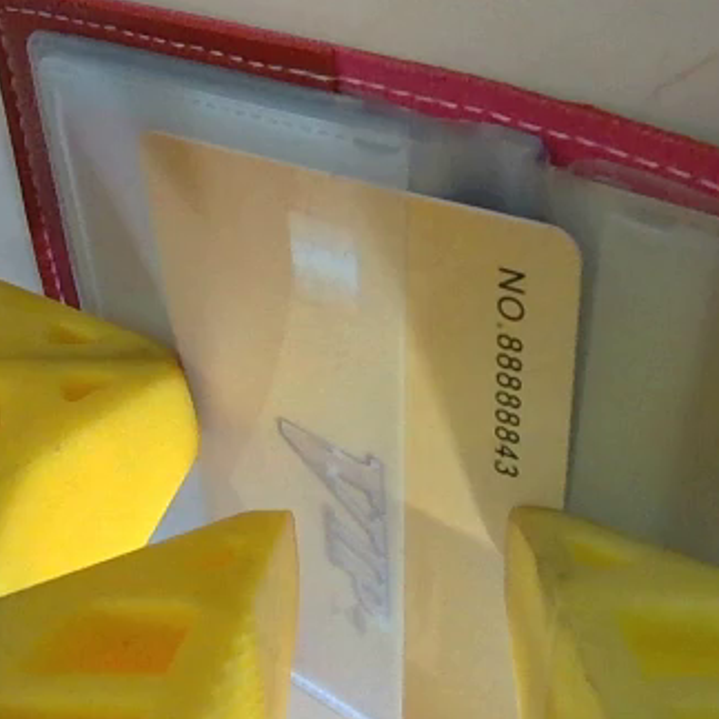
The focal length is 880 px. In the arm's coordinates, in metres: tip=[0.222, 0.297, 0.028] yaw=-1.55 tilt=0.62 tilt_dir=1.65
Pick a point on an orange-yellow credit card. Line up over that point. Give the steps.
Orange-yellow credit card: pixel (351, 353)
Where the gripper would land: (448, 506)
Offset right in the picture ≈ -0.014 m
Offset up in the picture ≈ 0.016 m
Picture right, in the arm's axes = (cos(yaw), sin(yaw)) = (cos(-1.55), sin(-1.55)) = (0.021, -1.000)
Picture up, in the arm's axes = (-sin(yaw), cos(yaw)) = (1.000, 0.021)
Move = offset right * picture right + offset up * picture up = -0.014 * (0.021, -1.000) + 0.016 * (1.000, 0.021) = (0.016, 0.014) m
Target = tip + move = (0.222, 0.297) + (0.016, 0.014) = (0.238, 0.311) m
Length of the move = sqrt(0.016^2 + 0.014^2) = 0.021 m
Lined up before moving (within 0.02 m)? 0.021 >= 0.02, so no
